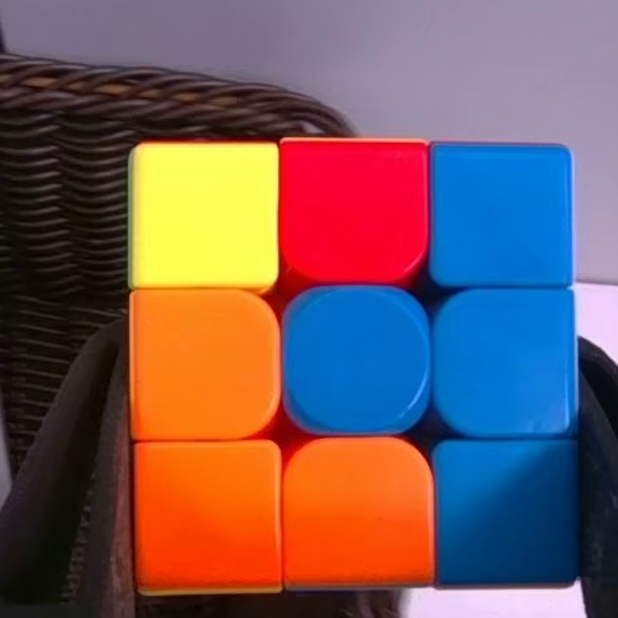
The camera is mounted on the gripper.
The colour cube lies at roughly 10.8 cm from the camera.
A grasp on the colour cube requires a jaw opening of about 5.8 cm.
